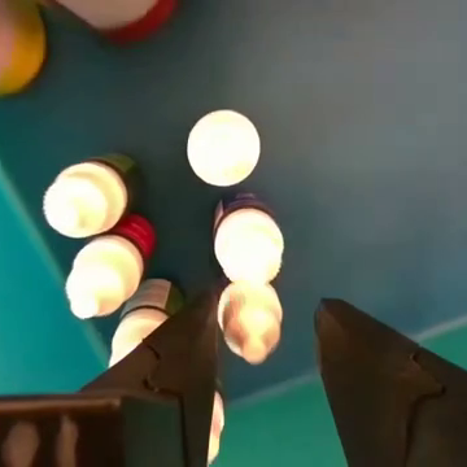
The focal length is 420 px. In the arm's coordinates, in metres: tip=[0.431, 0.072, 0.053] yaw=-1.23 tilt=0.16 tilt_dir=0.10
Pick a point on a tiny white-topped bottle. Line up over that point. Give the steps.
Tiny white-topped bottle: at (248, 232)
Spot straight below the gripper: (272, 311)
Offset right in the picture ~ -0.007 m
Offset up in the picture ~ 0.020 m
Picture right, in the arm's axes = (cos(yaw), sin(yaw)) = (cos(-1.23), sin(-1.23)) = (0.334, -0.942)
Picture up, in the arm's axes = (-sin(yaw), cos(yaw)) = (0.942, 0.334)
Move = offset right * picture right + offset up * picture up = -0.007 * (0.334, -0.942) + 0.020 * (0.942, 0.334) = (0.017, 0.013) m
Target = tip + move = (0.431, 0.072) + (0.017, 0.013) = (0.448, 0.085) m
Length of the move = sqrt(0.017**2 + 0.013**2) = 0.021 m
Lined up before the move (within 0.02 m)? 0.021 >= 0.02, so no
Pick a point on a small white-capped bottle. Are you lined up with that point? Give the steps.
Small white-capped bottle: at (107, 270)
Spot straight below the gripper: (272, 311)
Offset right in the picture ~ -0.041 m
Offset up in the picture ~ 0.012 m
Picture right, in the arm's axes = (cos(yaw), sin(yaw)) = (cos(-1.23), sin(-1.23)) = (0.334, -0.942)
Picture up, in the arm's axes = (-sin(yaw), cos(yaw)) = (0.942, 0.334)
Move = offset right * picture right + offset up * picture up = -0.041 * (0.334, -0.942) + 0.012 * (0.942, 0.334) = (-0.002, 0.043) m
Target = tip + move = (0.431, 0.072) + (-0.002, 0.043) = (0.429, 0.115) m
Length of the move = sqrt((-0.002)**2 + 0.043**2) = 0.043 m
Lined up (within 0.02 m)? 0.043 >= 0.02, so no
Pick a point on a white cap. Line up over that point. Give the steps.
White cap: at (225, 143)
Spot straight below the gripper: (272, 311)
Offset right in the picture ~ -0.012 m
Offset up in the picture ~ 0.043 m
Picture right, in the arm's axes = (cos(yaw), sin(yaw)) = (cos(-1.23), sin(-1.23)) = (0.334, -0.942)
Picture up, in the arm's axes = (-sin(yaw), cos(yaw)) = (0.942, 0.334)
Move = offset right * picture right + offset up * picture up = -0.012 * (0.334, -0.942) + 0.043 * (0.942, 0.334) = (0.036, 0.026) m
Target = tip + move = (0.431, 0.072) + (0.036, 0.026) = (0.467, 0.098) m
Length of the move = sqrt(0.036**2 + 0.026**2) = 0.044 m
Lined up before the move (within 0.02 m)? 0.044 >= 0.02, so no
